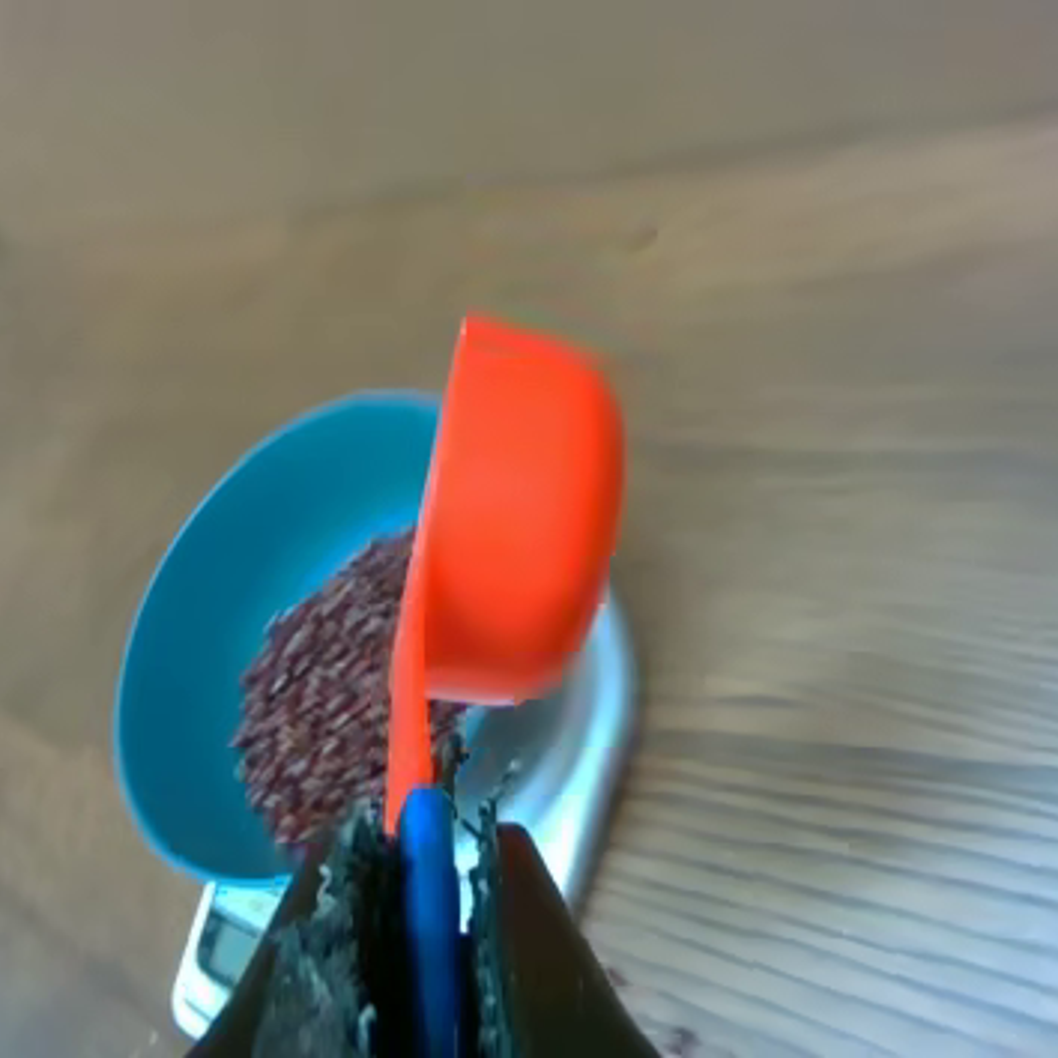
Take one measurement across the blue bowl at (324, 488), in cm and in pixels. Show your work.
Physical span ≈ 16.3 cm
Edges: (173, 859), (333, 405)
Span in pixels = √((333 − 173)² + (859 − 405)²) = 481 px
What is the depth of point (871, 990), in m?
0.272
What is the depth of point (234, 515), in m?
0.378
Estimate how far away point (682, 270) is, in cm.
44.4
